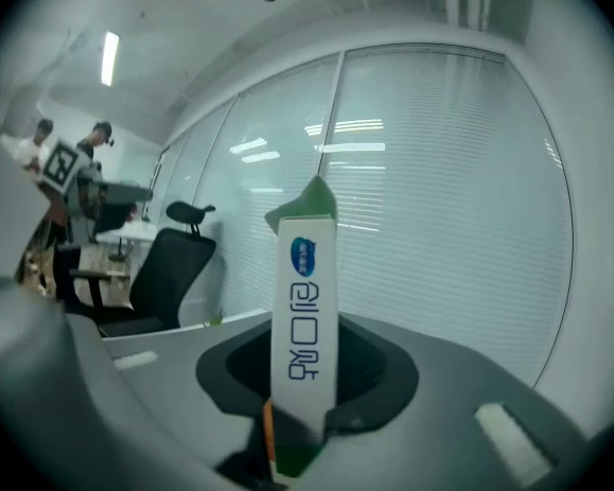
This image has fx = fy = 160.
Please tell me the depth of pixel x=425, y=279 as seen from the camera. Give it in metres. 0.405 m
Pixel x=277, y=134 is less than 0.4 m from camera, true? Nope
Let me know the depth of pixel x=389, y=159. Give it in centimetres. 47.5 cm
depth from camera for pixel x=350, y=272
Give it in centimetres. 51.9 cm
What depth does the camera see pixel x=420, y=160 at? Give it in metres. 0.423 m
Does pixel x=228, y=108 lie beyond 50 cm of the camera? Yep
